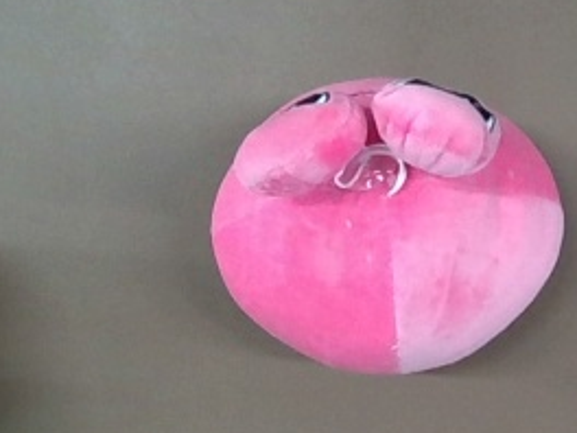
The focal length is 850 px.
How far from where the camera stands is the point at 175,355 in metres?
0.561

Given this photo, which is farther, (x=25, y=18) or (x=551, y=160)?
(x=25, y=18)

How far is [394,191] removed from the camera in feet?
1.299

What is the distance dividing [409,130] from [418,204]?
0.058 meters

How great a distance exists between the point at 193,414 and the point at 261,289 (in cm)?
16.1

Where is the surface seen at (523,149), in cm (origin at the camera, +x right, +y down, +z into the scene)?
(12.6, -3.6, 44.5)

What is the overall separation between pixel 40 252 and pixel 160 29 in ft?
0.526

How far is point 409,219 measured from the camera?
0.402 m

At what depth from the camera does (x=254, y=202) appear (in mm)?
428

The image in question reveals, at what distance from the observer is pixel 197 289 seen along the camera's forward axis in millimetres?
555

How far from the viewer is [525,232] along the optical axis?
1.397 ft

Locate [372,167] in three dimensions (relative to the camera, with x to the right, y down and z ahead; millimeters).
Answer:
(39, -22, 387)

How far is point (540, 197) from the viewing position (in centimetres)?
43.6

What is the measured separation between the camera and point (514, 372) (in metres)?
0.519

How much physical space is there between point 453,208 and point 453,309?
0.171 ft

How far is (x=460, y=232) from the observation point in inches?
15.99

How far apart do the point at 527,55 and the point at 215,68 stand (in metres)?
0.191

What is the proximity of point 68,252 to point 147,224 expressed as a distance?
0.179 ft

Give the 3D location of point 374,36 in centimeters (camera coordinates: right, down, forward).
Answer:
(5.4, -10.9, 52.2)
